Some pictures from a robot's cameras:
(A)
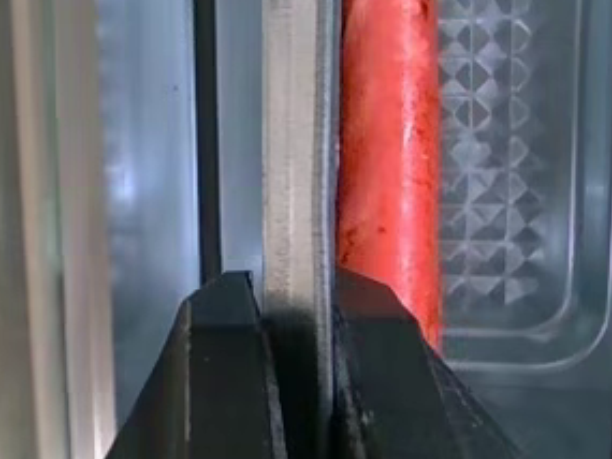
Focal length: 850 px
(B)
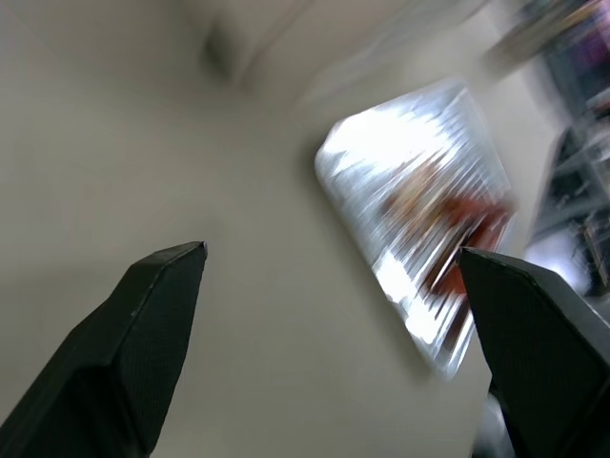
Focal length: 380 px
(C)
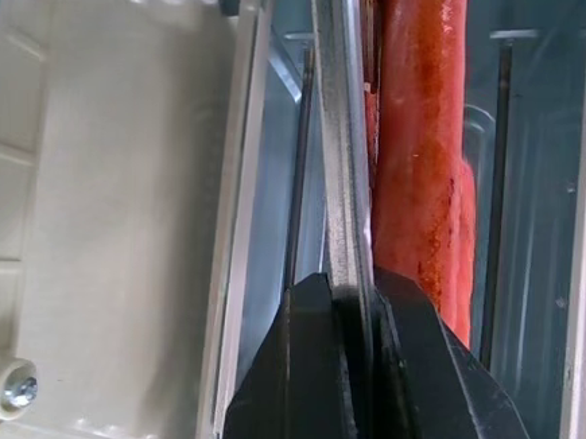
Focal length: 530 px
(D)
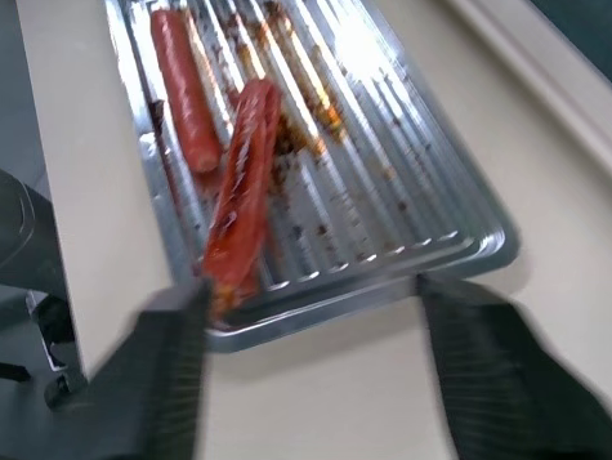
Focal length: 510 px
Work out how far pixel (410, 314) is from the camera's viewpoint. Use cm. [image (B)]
The distance between the camera and pixel (410, 314) comes out to 21.1 centimetres.
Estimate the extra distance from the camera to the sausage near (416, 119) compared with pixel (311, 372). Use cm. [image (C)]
Along the optical axis, the sausage near (416, 119) is offset behind pixel (311, 372) by 3.5 centimetres.
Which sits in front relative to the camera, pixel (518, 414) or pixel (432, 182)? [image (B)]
Of pixel (518, 414) and pixel (432, 182), the one in front from the camera's view is pixel (518, 414).
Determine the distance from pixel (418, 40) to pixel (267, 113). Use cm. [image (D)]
The actual distance between pixel (418, 40) and pixel (267, 113) is close to 15.0 centimetres.
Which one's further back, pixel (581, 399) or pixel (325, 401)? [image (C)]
Between pixel (581, 399) and pixel (325, 401), the one lying at greater depth is pixel (581, 399).
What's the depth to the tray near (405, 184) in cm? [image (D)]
From where the picture was taken, the tray near (405, 184) is about 26.4 centimetres away.
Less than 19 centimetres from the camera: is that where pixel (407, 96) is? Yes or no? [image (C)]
Yes.
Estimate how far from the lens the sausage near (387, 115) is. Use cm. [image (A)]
Looking through the camera, the sausage near (387, 115) is about 9.8 centimetres away.
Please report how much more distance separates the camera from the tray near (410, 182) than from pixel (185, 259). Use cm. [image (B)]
Relative to pixel (185, 259), the tray near (410, 182) is further back by 16.8 centimetres.
